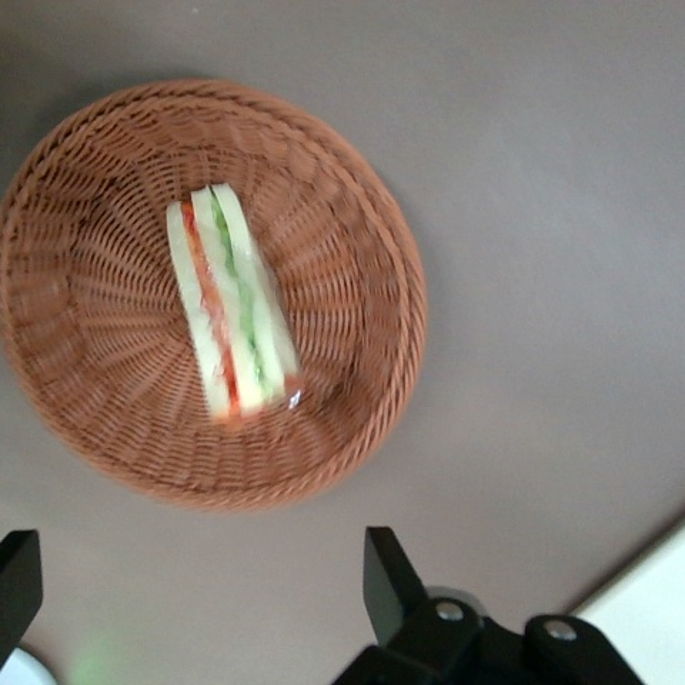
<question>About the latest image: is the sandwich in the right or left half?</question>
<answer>left</answer>
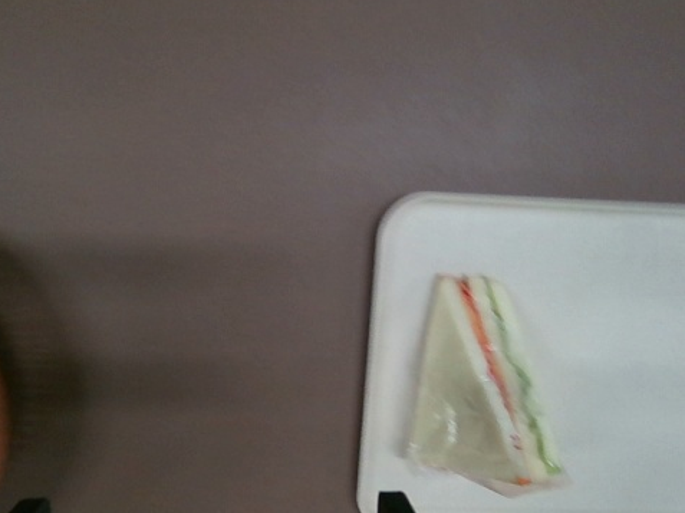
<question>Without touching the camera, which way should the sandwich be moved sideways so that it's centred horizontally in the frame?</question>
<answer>left</answer>
